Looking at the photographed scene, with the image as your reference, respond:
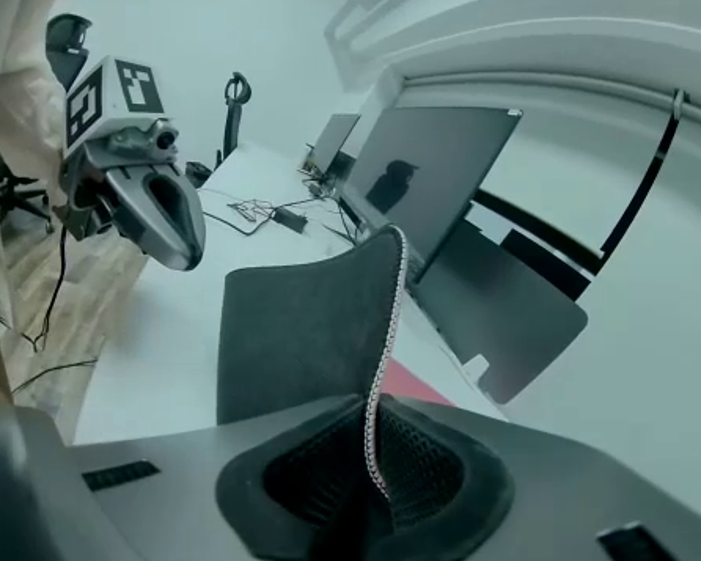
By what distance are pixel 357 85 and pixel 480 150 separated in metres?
2.12

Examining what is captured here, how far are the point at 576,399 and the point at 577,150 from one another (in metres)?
0.77

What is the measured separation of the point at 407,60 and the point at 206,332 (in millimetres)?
1879

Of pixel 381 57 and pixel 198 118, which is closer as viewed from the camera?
pixel 381 57

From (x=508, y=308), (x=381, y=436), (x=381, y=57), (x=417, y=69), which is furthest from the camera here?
(x=381, y=57)

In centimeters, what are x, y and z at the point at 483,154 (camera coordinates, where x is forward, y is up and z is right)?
(34.6, 22.0, 22.7)

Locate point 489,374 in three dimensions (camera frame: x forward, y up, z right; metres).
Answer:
(0.409, -0.191, 0.273)

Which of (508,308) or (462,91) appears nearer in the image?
(508,308)

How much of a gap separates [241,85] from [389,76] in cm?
109.9

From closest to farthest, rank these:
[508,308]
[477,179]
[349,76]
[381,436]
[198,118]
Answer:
[381,436]
[477,179]
[508,308]
[198,118]
[349,76]

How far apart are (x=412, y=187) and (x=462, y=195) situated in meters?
0.16

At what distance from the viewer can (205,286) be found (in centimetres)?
32.3

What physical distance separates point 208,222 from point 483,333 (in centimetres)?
62.0

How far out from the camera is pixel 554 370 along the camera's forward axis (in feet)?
1.62

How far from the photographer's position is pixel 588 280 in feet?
1.54

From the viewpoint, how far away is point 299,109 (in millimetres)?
2084

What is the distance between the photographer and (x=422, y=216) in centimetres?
46.0

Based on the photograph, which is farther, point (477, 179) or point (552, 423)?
point (552, 423)

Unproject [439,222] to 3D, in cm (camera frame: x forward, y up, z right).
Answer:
(41.4, 10.8, 16.3)

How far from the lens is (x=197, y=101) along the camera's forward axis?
1696mm

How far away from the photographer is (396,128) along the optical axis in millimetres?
628

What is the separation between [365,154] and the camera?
30.88 inches

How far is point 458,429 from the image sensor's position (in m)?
0.07
